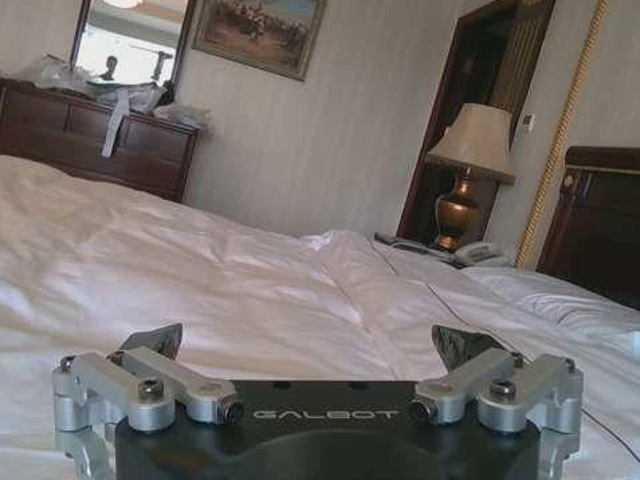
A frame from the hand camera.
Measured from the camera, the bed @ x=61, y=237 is 37.1 inches away.
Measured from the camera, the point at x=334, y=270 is 53.9 inches away.
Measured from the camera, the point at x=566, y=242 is 84.3 inches away.
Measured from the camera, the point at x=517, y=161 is 105.6 inches away.
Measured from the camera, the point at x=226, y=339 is 27.7 inches away.
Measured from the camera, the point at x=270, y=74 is 143.6 inches away.
